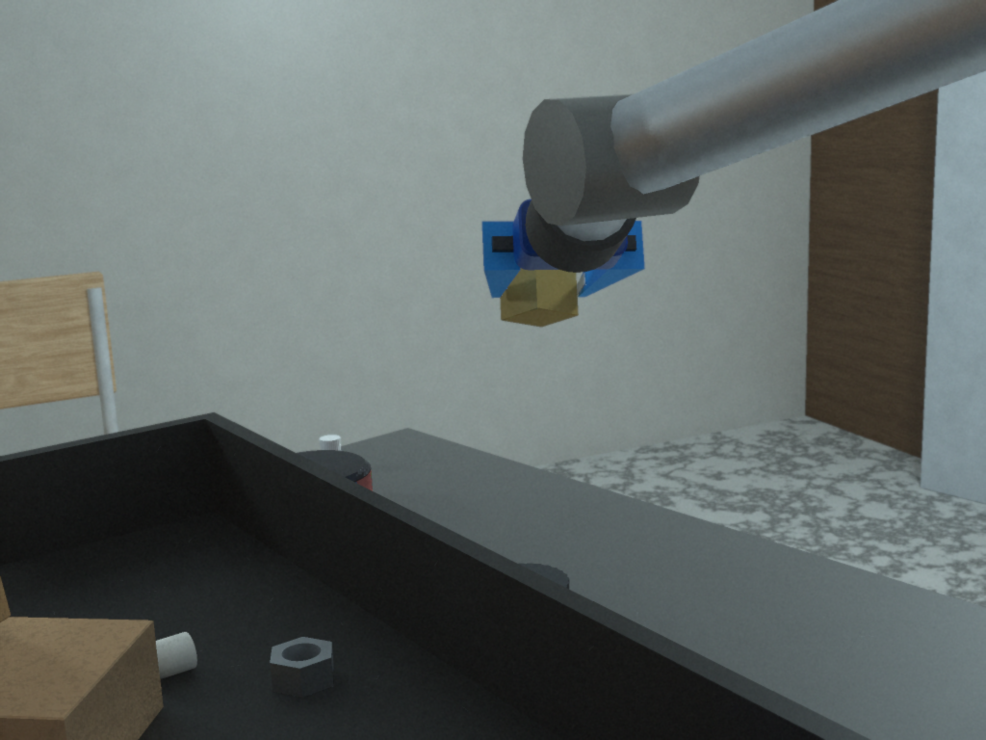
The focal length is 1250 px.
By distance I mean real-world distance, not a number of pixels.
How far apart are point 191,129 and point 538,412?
133.5 centimetres

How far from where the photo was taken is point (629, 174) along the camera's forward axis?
679 millimetres

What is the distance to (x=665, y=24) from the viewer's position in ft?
12.292

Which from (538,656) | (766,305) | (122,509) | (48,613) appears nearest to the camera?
(538,656)

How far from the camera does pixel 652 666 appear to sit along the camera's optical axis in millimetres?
537

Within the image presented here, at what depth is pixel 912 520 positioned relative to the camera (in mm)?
3310

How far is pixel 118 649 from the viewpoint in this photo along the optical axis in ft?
1.984

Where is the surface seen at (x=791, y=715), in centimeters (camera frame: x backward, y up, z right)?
(-47.8, -13.2, 11.4)

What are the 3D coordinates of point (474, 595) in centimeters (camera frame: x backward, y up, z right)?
(-64.7, -11.7, -1.0)

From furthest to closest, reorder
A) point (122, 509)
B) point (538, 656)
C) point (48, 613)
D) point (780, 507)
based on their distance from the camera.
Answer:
point (780, 507) → point (122, 509) → point (48, 613) → point (538, 656)

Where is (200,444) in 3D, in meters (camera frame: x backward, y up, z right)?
(-0.916, -0.055, -0.214)

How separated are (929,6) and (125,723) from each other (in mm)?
492

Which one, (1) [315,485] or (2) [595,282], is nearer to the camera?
(1) [315,485]

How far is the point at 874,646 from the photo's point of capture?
2.277 ft

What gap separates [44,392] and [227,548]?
178.2cm

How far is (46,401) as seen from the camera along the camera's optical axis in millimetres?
2498

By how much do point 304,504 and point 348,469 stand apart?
0.117 m

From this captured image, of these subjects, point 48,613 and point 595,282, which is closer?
point 48,613

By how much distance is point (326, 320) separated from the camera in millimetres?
3488

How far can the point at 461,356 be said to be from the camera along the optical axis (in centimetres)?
368.7

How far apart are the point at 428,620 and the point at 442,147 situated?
2939 mm

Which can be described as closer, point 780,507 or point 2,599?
point 2,599

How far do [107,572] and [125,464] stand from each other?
0.089 metres
